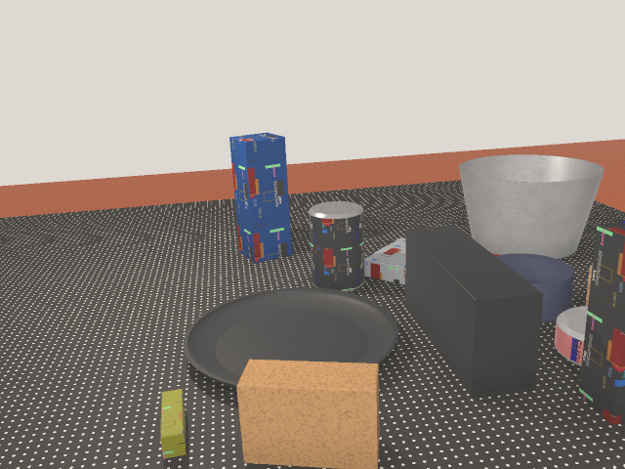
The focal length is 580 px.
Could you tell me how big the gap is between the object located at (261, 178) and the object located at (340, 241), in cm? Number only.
11
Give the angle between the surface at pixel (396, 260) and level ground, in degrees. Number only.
1
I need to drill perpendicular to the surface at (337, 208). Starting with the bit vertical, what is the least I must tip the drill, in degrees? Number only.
0
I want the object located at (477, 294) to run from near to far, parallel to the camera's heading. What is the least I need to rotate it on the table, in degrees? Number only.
7
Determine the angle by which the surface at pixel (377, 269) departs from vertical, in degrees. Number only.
0
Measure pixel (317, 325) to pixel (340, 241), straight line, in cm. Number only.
12
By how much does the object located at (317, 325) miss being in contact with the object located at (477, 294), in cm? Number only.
3
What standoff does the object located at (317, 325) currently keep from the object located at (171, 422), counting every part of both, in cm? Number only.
3
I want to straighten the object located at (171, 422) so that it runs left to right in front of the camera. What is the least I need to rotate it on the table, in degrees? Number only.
77
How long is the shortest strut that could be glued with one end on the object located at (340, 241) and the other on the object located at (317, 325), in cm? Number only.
2
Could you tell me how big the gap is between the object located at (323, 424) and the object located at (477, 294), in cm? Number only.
11
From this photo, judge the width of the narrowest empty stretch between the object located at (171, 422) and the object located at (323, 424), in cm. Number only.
5
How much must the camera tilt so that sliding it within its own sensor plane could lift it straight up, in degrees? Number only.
18
